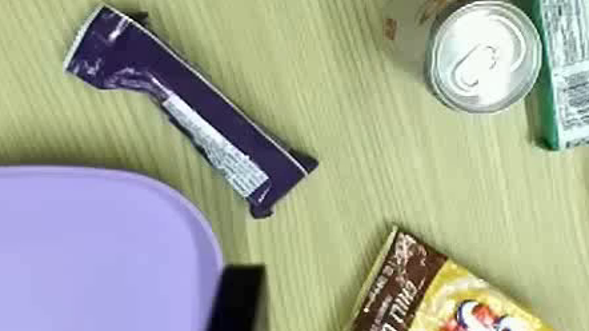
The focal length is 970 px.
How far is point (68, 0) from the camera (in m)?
0.512
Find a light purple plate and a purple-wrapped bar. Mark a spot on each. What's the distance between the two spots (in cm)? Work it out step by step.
Light purple plate: pixel (47, 262), depth ~ 55.2 cm
Purple-wrapped bar: pixel (123, 58), depth ~ 50.4 cm
Offset in the image plane ~ 12.2 cm
Depth offset = 55.2 - 50.4 = 4.8 cm
Straight-line distance = sqrt(offset in the image plane**2 + depth offset**2) = sqrt(12.2**2 + 4.8**2) = 13.1 cm
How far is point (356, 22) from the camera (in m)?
0.541
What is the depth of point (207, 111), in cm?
51.7
